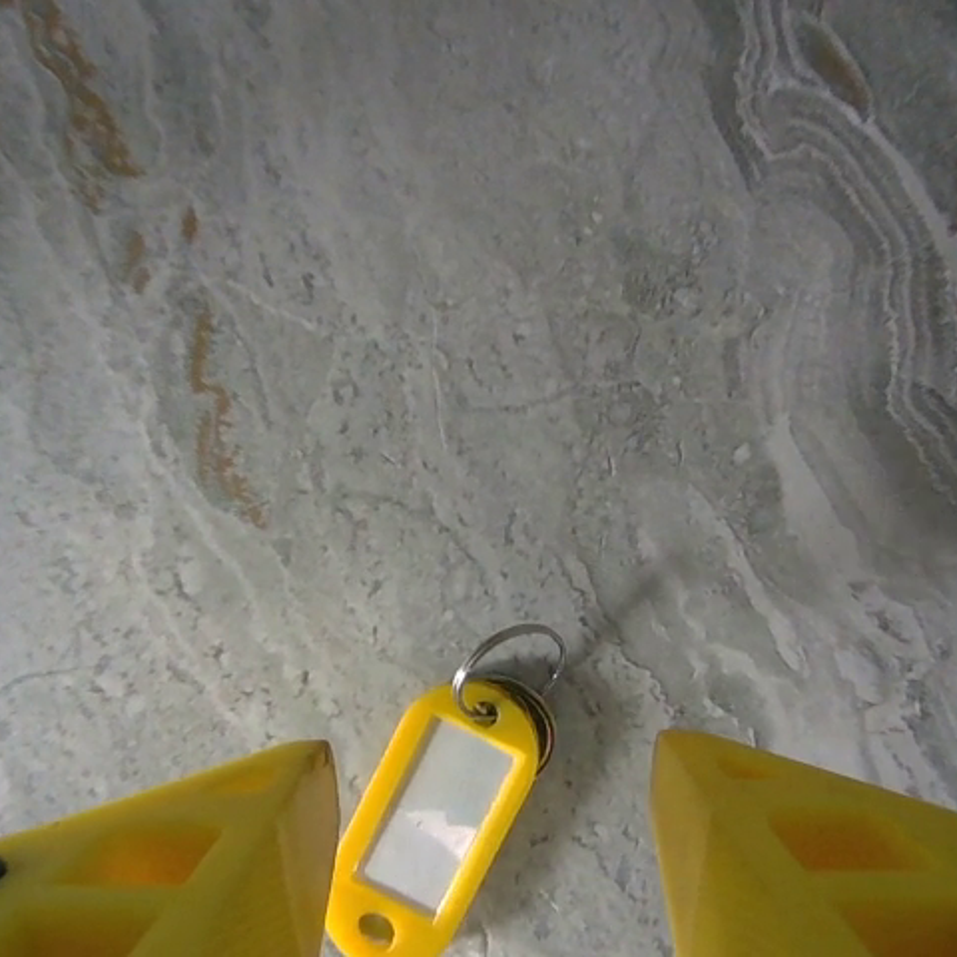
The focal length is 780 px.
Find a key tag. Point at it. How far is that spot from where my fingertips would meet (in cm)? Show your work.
Where the fingertips would meet: pixel (495, 774), depth ≈ 9.3 cm
Key tag: pixel (469, 748), depth ≈ 11.7 cm
Ahead = object depth − fingertip depth = 11.7 − 9.3 = 2.4 cm
Right of the fingertips ≈ -0.4 cm
Down from the fingertips ≈ 0.5 cm
Distance = √(ahead² + right² + down²) = √(2.4² + (-0.4)² + 0.5²) = 2.5 cm
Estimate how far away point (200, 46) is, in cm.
11.2
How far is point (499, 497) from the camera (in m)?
0.12
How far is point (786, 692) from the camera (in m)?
0.12
